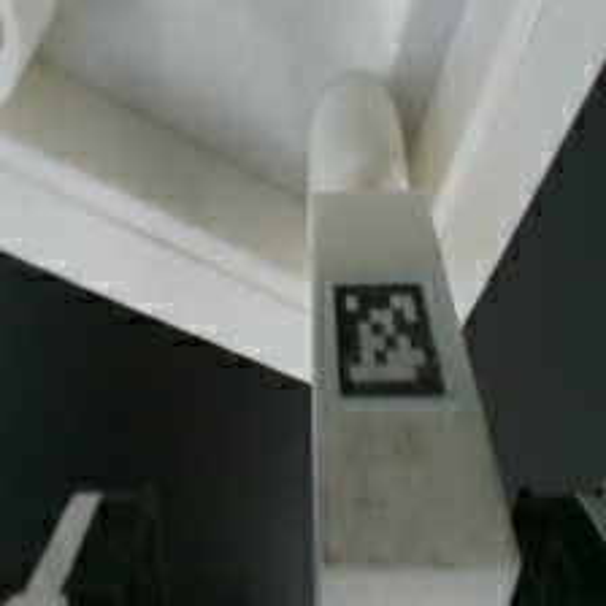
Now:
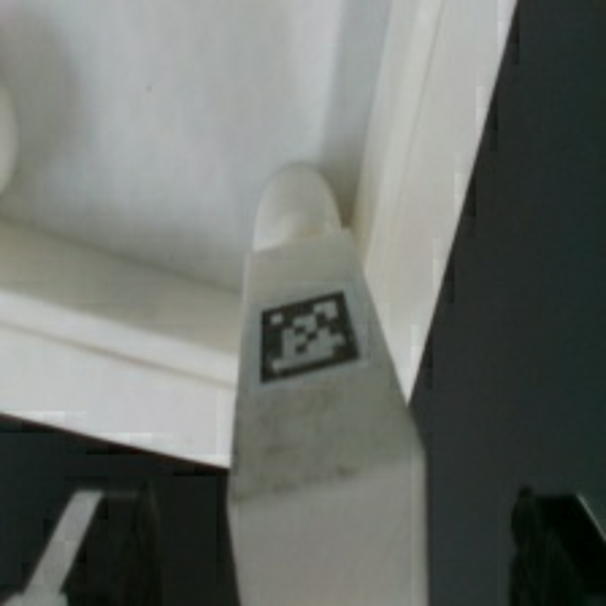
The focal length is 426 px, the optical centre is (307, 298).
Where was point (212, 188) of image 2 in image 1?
[268, 79]
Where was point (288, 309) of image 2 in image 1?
[362, 293]
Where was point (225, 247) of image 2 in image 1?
[277, 143]
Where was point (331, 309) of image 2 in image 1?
[410, 309]
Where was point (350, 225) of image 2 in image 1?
[412, 150]
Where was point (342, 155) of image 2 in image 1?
[414, 75]
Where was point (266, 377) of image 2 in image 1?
[345, 388]
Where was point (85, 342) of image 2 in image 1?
[132, 225]
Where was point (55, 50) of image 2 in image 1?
out of view
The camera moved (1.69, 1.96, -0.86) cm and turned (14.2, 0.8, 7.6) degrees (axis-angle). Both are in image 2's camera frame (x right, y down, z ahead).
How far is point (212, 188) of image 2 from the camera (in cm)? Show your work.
In image 1: (268, 79)
Lens distortion: small, but non-square pixels can throw off triangulation
Depth by eye ≈ 15.4 cm
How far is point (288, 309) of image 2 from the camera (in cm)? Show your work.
In image 1: (362, 293)
Lens distortion: small
Corrected for the turn = (362, 293) rotated by (-14.2, -0.8, -7.6) degrees = (363, 393)
Parallax in y = 393 − 309 = 84 px
Pixels from centre = 393 − 298 = 95 px
Depth = (focal length × move down − pixels from centre × move ahead) / parallax = (426 × 1.96 − 95 × (-0.86)) / 84 = (834.96 − (-81.7)) / 84 = 916.66 / 84 = 10.9 cm
